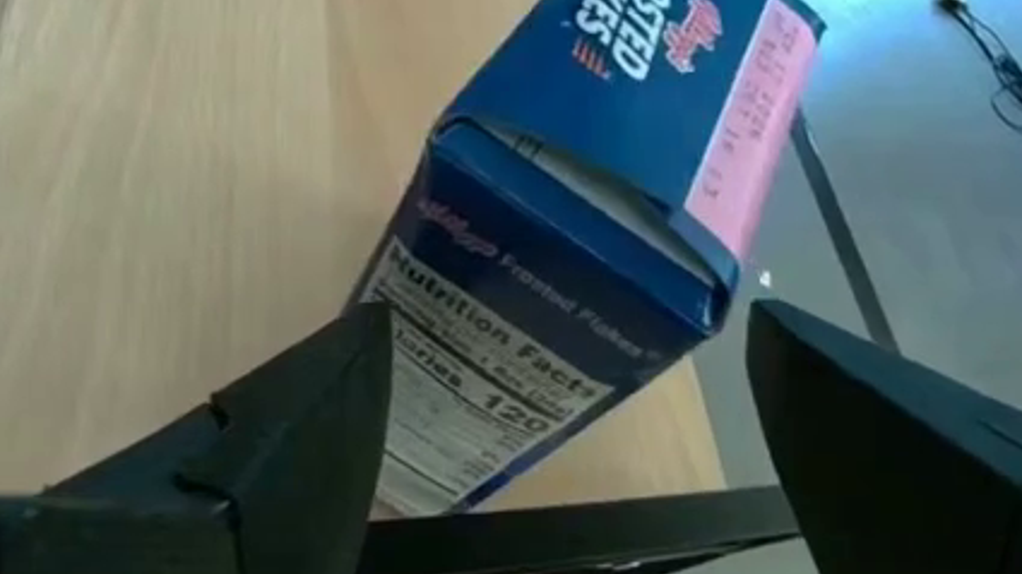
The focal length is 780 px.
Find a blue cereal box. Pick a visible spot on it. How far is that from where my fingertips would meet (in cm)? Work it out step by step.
Where the fingertips would meet: at (582, 329), depth ≈ 10.9 cm
Blue cereal box: at (556, 260), depth ≈ 9.0 cm
Ahead = object depth − fingertip depth = 9.0 − 10.9 = -1.9 cm
Right of the fingertips ≈ -0.5 cm
Down from the fingertips ≈ -1.1 cm
Straight-line distance = √(ahead² + right² + down²) = √((-1.9)² + (-0.5)² + (-1.1)²) = 2.3 cm
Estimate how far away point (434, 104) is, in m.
0.251
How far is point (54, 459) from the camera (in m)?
0.161
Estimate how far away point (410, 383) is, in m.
0.126
